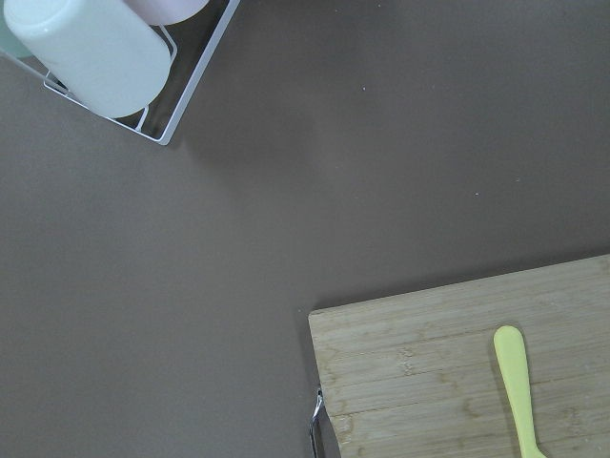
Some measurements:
In this photo, of point (70, 224) and point (572, 358), the more distant one is point (70, 224).
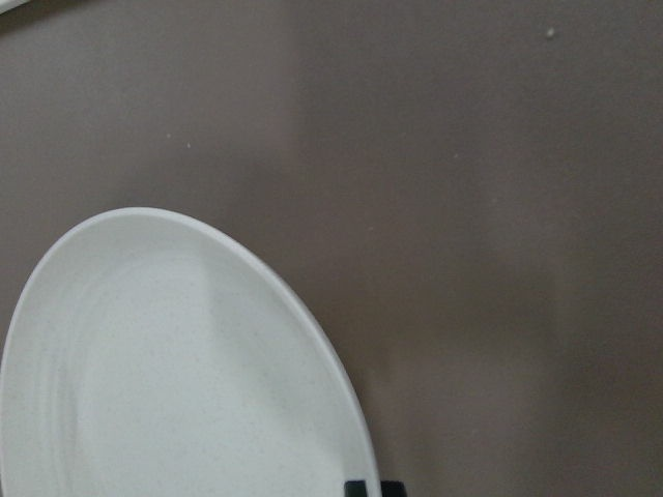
In this photo, of point (263, 232) and point (83, 33), the more distant one is point (83, 33).
